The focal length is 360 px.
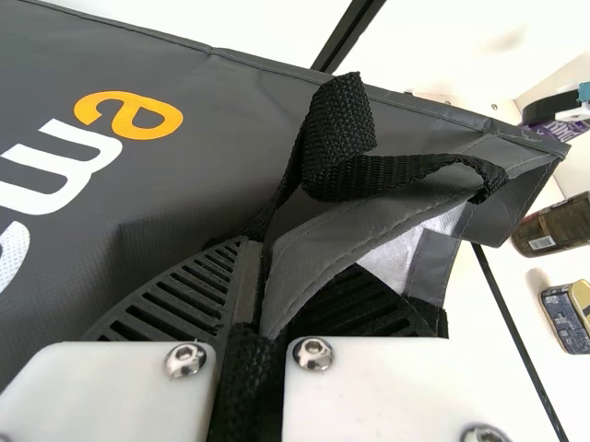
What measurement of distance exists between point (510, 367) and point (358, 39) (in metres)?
0.44

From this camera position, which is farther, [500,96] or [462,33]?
[500,96]

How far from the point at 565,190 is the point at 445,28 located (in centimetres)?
42.7

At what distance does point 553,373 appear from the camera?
1.559 feet

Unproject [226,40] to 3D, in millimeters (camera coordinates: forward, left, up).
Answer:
(367, 70, 179)

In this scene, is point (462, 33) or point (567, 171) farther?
point (567, 171)

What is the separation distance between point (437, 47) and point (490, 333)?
0.38m

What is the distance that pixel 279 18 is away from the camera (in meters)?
0.36

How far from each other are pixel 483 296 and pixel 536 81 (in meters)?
0.46

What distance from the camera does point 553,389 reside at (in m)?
0.46

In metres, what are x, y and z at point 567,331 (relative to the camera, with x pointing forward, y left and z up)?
(0.495, -0.379, -0.162)

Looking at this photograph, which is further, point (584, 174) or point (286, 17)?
point (584, 174)

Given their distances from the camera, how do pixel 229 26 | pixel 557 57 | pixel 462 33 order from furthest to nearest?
pixel 557 57 > pixel 462 33 > pixel 229 26

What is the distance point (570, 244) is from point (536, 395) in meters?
0.20

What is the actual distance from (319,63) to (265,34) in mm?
90

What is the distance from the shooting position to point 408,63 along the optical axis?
1.618 feet

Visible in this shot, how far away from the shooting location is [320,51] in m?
0.42

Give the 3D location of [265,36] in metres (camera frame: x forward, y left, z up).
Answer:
(0.377, 0.031, 0.189)

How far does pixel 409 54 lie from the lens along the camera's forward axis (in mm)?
476

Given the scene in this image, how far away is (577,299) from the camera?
0.48m

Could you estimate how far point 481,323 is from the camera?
0.45 m

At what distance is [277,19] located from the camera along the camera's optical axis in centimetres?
36.0

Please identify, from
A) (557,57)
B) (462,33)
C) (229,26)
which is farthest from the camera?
(557,57)
